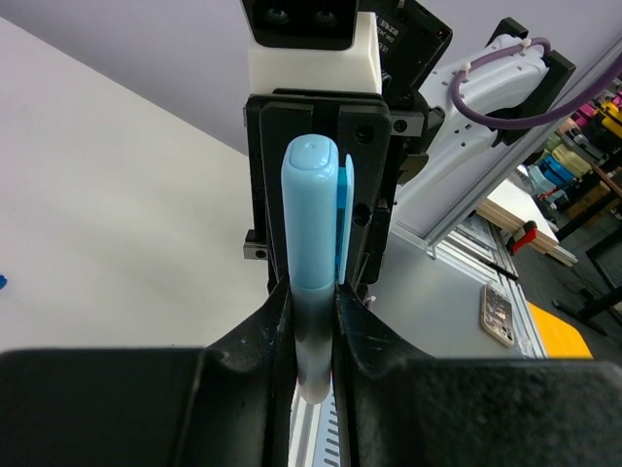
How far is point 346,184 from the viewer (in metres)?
0.11

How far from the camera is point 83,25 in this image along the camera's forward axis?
27.30 inches

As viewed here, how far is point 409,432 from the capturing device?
0.03 m

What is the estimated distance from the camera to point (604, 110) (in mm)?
4484

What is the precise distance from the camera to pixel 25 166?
467mm

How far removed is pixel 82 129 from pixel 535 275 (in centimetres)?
359.0

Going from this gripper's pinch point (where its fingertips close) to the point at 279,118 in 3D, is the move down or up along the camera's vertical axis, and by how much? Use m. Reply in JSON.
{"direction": "up", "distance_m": 0.065}

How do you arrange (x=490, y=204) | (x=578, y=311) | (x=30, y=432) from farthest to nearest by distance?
(x=578, y=311)
(x=490, y=204)
(x=30, y=432)

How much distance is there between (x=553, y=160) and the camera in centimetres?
443.1

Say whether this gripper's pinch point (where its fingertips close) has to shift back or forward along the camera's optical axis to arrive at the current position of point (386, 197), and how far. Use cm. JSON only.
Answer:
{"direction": "forward", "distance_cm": 4.8}

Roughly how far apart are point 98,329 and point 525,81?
503mm

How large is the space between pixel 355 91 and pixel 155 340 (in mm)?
351

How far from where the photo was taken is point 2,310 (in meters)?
0.35

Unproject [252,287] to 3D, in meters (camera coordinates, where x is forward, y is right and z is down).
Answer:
(0.521, -0.088, 0.072)

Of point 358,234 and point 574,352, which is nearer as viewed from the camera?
point 358,234

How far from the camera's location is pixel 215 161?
67.2cm

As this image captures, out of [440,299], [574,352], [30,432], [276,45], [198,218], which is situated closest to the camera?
[30,432]

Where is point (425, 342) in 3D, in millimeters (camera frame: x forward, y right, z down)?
(624, 179, 177)

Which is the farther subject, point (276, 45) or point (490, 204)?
point (490, 204)

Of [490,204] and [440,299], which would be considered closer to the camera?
[440,299]

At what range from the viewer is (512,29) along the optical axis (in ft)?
1.32

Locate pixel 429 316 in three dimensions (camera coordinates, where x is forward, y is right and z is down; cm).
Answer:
(67.7, 20.1, 14.5)

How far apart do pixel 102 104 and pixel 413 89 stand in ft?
1.91

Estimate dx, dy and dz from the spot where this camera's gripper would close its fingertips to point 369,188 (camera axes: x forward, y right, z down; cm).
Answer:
(1.2, 2.4, -3.8)

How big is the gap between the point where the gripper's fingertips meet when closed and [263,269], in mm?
415

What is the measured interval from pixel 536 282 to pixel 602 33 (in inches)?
120.90

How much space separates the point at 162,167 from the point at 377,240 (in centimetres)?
48.8
